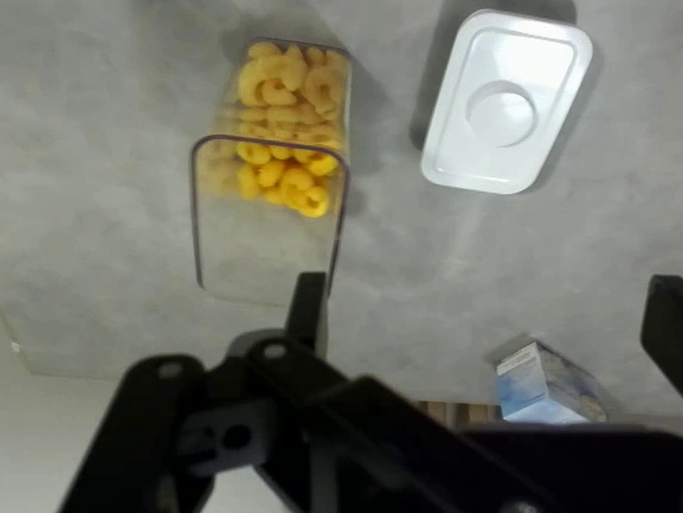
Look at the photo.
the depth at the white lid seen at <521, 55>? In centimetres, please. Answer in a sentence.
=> The white lid seen at <521, 55> lies at roughly 45.6 cm from the camera.
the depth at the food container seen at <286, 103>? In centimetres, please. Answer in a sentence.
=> The food container seen at <286, 103> lies at roughly 46.4 cm from the camera.
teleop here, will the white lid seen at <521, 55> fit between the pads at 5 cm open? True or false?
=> False
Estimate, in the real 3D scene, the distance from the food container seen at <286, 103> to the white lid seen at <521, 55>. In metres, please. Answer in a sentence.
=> The direct distance between the food container seen at <286, 103> and the white lid seen at <521, 55> works out to 0.187 m.
